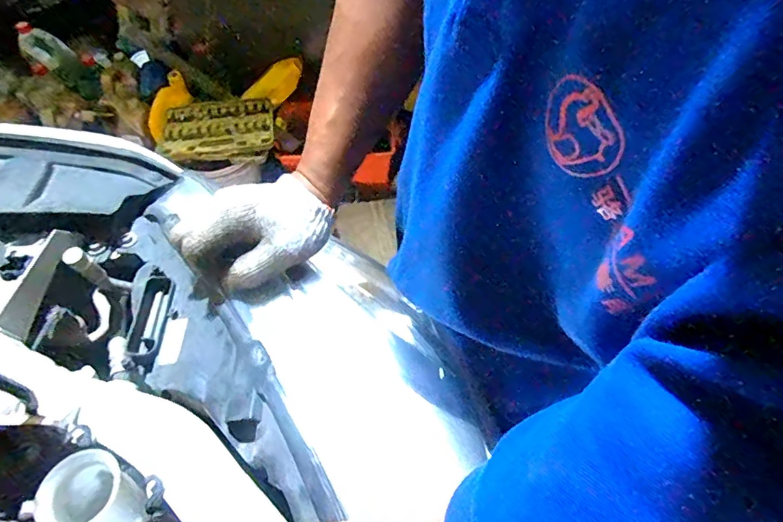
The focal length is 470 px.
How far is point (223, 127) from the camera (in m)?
1.40
